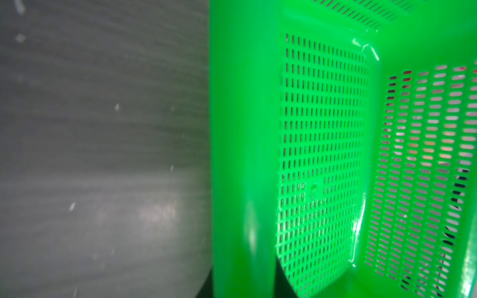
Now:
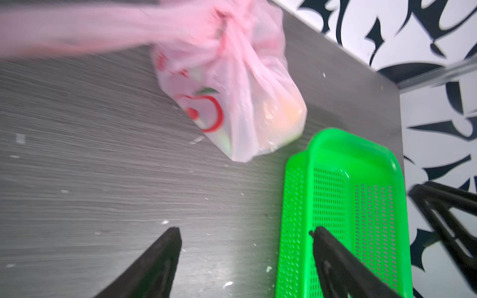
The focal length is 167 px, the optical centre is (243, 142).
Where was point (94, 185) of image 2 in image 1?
[156, 99]
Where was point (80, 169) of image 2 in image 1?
[133, 71]
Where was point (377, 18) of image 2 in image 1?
out of view
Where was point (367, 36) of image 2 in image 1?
out of view
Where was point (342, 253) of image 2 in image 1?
on the gripper
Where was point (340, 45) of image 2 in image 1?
out of view
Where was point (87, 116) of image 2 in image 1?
out of view
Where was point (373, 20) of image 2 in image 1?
out of view
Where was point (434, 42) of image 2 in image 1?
out of view
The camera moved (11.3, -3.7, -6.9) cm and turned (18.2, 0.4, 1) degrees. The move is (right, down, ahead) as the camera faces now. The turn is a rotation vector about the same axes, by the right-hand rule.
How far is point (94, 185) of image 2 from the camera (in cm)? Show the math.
Match in image 1: (156, 99)
Lens distortion: small
Corrected for the turn = (156, 99) rotated by (-18.2, -0.4, -1) degrees = (157, 154)
Disparity in x = 157 - 94 = 63 px
Pixels from centre = 157 - 243 = -86 px
Depth = (focal length * move right - pixels from centre * move ahead) / disparity = (167 * 11.3 - (-86) * (-6.9)) / 63 = (1887.1 - 593.4) / 63 = 1293.7 / 63 = 20.5 cm
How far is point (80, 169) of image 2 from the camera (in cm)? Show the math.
Match in image 1: (133, 71)
Lens distortion: small
Corrected for the turn = (133, 71) rotated by (-18.2, -0.4, -1) degrees = (139, 129)
Disparity in x = 139 - 80 = 59 px
Pixels from centre = 139 - 243 = -104 px
Depth = (focal length * move right - pixels from centre * move ahead) / disparity = (167 * 11.3 - (-104) * (-6.9)) / 59 = (1887.1 - 717.6) / 59 = 1169.5 / 59 = 19.8 cm
